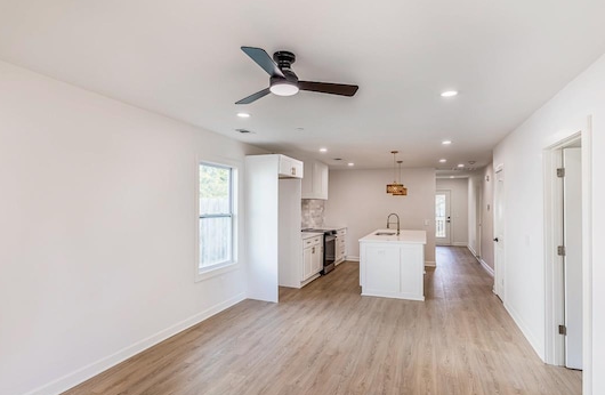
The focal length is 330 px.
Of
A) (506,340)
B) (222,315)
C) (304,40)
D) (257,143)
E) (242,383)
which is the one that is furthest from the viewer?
(257,143)

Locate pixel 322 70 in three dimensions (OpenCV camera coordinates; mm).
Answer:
(144, -910, 2381)

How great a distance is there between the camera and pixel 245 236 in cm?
520

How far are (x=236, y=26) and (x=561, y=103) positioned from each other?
2720 millimetres

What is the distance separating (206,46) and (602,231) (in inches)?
109

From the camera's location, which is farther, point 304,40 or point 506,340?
point 506,340

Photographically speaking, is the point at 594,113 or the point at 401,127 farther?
the point at 401,127

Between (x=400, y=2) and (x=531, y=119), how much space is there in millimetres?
2813

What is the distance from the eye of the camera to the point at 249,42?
1981mm

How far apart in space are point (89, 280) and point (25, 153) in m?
1.14

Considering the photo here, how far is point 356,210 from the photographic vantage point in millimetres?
8784

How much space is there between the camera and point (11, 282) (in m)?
2.30

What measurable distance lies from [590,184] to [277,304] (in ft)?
13.0

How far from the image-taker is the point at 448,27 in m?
1.81

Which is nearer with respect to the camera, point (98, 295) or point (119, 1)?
point (119, 1)

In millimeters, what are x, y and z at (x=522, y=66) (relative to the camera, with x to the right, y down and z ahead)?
(1533, -908, 2309)

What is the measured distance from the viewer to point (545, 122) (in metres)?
3.14

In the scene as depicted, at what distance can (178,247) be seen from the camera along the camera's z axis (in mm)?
3854

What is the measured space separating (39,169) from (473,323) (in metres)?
4.80

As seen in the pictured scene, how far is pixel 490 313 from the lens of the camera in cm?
445

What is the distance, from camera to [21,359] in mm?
2323

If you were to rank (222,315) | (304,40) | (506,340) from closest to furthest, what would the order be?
1. (304,40)
2. (506,340)
3. (222,315)

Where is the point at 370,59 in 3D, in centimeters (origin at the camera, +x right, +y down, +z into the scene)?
(45, -91, 221)
